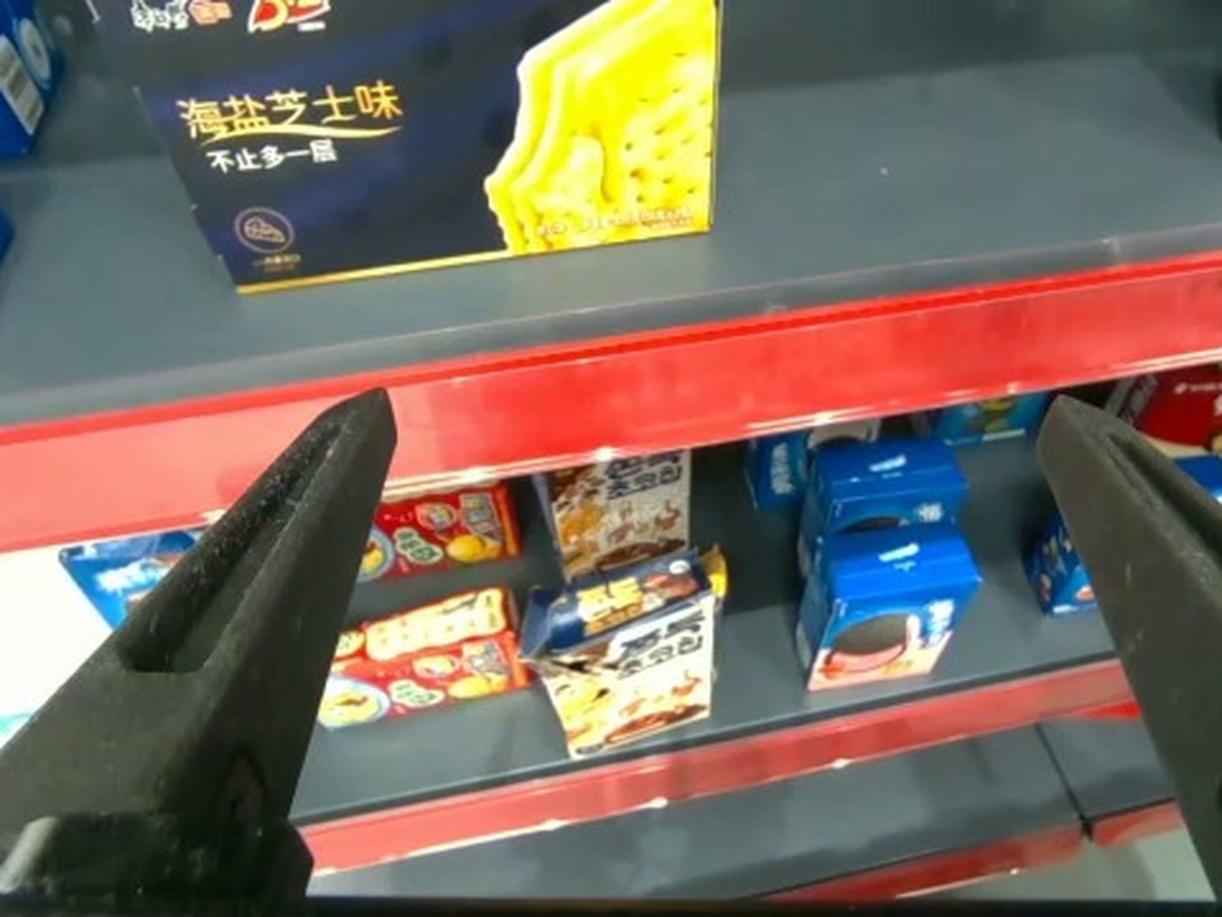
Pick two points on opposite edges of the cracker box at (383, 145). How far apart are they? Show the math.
Real size ≈ 15.9 cm
Opposite edges: (166, 145), (711, 145)
Size in pixels = 711 - 166 = 545 px
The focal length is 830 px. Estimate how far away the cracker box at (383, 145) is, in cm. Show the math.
Depth = focal length · real size / size in pixels = 830 · 15.9 / 545 = 24.2 cm
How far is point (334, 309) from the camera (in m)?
0.27
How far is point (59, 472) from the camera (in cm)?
24.7
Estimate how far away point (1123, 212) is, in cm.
29.4
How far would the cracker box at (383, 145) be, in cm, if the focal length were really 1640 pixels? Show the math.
Depth = focal length · real size / size in pixels = 1640 · 15.9 / 545 = 47.8 cm
